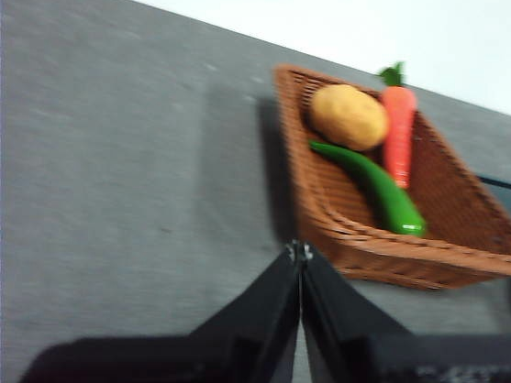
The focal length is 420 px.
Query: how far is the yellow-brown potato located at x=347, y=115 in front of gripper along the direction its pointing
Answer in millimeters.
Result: Looks like 326 millimeters.
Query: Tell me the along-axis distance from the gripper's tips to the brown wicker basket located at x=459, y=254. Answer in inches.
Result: The brown wicker basket located at x=459, y=254 is 5.0 inches ahead.
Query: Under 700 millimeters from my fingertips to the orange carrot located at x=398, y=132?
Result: Yes.
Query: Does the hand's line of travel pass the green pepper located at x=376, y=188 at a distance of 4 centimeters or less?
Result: No.
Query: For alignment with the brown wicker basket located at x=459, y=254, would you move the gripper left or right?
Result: I'm going with right.
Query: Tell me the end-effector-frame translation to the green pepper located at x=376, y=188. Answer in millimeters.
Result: The TCP reaches the green pepper located at x=376, y=188 after a tool-frame translation of 69 millimeters to the right, 75 millimeters down and 235 millimeters forward.
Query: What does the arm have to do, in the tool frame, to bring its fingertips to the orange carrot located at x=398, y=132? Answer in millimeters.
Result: The hand-frame displacement from the fingertips to the orange carrot located at x=398, y=132 is 108 millimeters to the right, 48 millimeters down and 331 millimeters forward.
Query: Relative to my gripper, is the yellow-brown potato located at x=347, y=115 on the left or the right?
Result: Going by the photo, right.
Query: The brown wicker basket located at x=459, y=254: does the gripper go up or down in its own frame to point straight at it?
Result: In gripper coordinates, the vertical direction toward the brown wicker basket located at x=459, y=254 is down.
